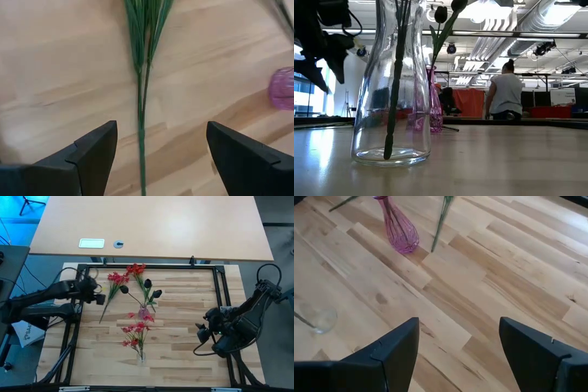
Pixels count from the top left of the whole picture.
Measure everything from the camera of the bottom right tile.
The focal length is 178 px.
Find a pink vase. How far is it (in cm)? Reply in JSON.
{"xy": [398, 231], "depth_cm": 37.6}
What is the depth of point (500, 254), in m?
0.399
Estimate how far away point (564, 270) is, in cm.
36.9
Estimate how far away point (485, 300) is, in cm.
36.8
